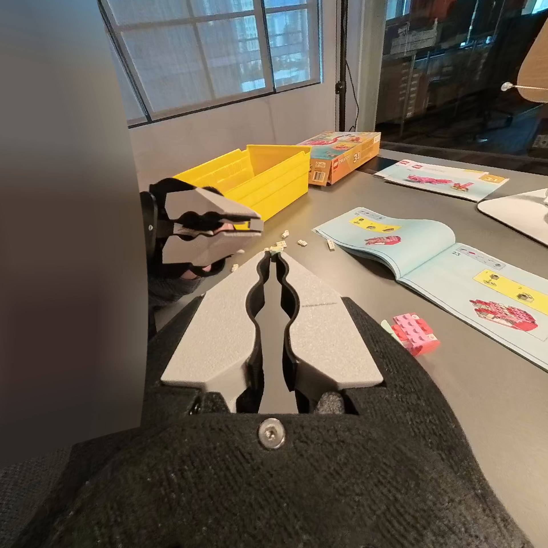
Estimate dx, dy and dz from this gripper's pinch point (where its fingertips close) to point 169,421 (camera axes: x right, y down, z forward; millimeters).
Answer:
(-25, 49, -97)

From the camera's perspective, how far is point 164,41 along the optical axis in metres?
2.207

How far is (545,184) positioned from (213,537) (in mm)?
682

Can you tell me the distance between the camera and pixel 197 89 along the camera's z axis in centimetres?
250.5

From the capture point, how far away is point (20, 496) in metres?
0.152

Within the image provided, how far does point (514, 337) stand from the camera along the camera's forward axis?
22.9 cm

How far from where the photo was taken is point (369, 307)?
287mm

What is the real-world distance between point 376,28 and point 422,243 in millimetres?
3836

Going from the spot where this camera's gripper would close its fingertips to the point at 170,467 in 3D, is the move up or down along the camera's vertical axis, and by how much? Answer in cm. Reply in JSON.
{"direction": "down", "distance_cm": 5.2}

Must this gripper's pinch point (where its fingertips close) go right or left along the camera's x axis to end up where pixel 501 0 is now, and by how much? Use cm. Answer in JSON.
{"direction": "right", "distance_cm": 288.3}

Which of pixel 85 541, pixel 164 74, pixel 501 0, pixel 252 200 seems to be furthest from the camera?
pixel 501 0

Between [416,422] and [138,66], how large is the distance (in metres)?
3.235

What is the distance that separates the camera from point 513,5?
9.737 ft

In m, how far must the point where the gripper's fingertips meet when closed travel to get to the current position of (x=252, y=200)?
0.314

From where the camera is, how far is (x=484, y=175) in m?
0.483

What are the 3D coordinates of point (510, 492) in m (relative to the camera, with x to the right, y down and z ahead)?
(0.159, 0.147, 0.154)

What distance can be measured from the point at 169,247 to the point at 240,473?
0.628ft

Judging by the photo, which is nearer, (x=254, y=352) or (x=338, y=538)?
(x=338, y=538)

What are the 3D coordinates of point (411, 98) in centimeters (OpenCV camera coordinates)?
(188.9, -240.5, 314.7)

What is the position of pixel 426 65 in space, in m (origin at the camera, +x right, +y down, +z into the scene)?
(1.979, -2.706, 2.988)

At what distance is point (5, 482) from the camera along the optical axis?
0.153 meters

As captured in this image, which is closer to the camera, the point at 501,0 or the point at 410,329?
the point at 410,329

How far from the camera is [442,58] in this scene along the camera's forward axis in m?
3.032

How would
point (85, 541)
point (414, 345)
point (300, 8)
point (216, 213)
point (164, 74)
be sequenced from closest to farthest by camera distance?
point (85, 541) → point (216, 213) → point (414, 345) → point (164, 74) → point (300, 8)

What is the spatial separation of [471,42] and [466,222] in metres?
4.609

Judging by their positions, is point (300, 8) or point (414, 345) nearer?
point (414, 345)

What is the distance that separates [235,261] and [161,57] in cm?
297.4
